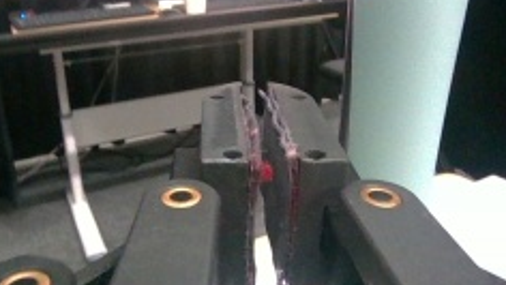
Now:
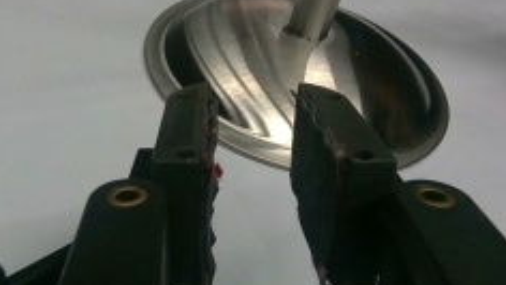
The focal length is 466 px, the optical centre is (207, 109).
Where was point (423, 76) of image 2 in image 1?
out of view
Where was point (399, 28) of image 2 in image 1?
out of view
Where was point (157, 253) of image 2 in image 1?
on the gripper
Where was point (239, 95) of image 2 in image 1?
out of view
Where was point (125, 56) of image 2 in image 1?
out of view
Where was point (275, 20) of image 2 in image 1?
out of view
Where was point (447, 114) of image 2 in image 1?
out of view
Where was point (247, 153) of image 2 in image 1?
out of view
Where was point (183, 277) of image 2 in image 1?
on the gripper
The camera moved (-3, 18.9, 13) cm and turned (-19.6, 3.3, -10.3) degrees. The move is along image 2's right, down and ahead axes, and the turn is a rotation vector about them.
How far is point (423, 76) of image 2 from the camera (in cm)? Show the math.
Match in image 1: out of view, so can't triangulate
Depth ≈ 23.2 cm
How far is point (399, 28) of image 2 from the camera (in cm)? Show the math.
Match in image 1: out of view, so can't triangulate
Depth ≈ 27.9 cm
